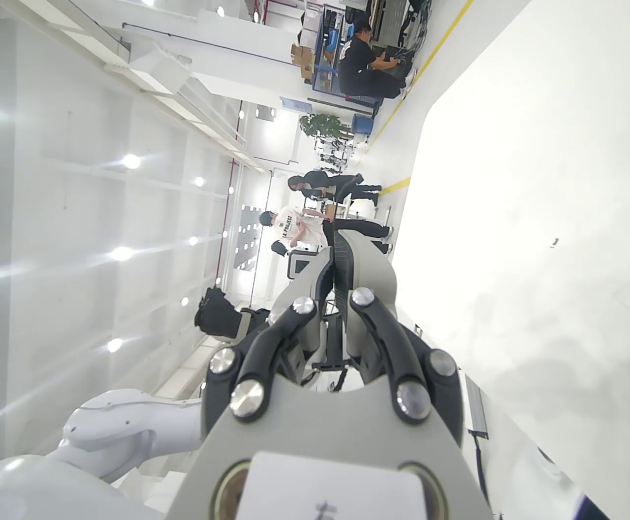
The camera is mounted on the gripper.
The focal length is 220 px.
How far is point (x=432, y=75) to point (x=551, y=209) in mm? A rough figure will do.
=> ~2922 millimetres
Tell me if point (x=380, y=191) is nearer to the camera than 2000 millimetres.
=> No
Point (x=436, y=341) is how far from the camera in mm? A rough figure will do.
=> That's 411 millimetres.
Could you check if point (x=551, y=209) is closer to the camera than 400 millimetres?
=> Yes
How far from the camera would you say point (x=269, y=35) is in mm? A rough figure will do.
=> 4408 millimetres from the camera.
